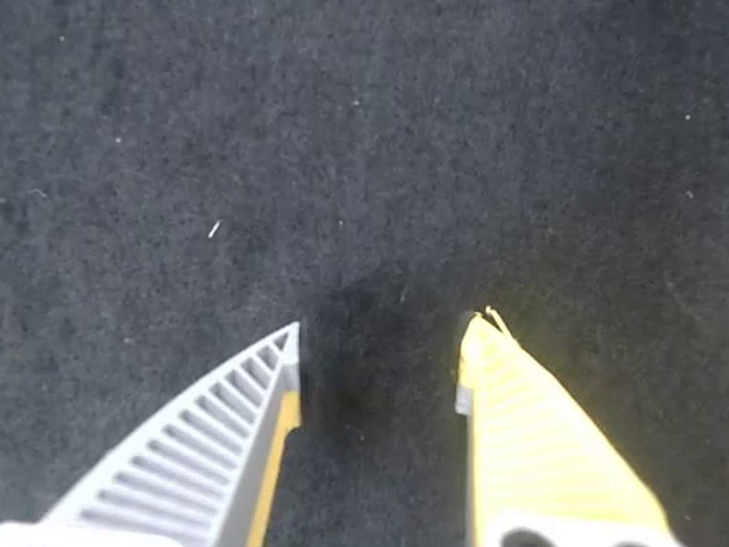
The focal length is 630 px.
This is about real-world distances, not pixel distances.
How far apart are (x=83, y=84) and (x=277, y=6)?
0.045 meters

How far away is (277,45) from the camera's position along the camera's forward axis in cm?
13.6

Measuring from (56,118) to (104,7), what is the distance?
2.6 centimetres

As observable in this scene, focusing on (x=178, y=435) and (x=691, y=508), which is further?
(x=691, y=508)

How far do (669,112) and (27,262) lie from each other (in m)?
0.143

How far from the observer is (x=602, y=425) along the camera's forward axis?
5.67 inches

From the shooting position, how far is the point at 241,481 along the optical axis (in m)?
0.087

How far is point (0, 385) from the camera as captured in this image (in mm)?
132

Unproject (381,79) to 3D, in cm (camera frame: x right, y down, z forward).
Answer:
(0.4, -4.2, 13.8)

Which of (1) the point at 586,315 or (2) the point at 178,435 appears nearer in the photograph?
(2) the point at 178,435

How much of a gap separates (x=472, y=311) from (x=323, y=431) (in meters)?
0.041

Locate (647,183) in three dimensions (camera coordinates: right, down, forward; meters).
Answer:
(0.062, -0.020, 0.143)

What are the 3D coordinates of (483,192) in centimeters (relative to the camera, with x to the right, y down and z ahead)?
(2.6, -1.8, 14.0)

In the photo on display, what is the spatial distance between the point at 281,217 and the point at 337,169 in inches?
0.63

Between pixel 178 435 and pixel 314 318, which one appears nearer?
pixel 178 435

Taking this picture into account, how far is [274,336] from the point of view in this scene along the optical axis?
4.78 inches

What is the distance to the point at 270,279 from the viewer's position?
0.447 feet

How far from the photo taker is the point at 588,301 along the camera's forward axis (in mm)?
143

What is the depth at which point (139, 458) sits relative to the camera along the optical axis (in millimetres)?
89

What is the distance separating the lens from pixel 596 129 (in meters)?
0.142
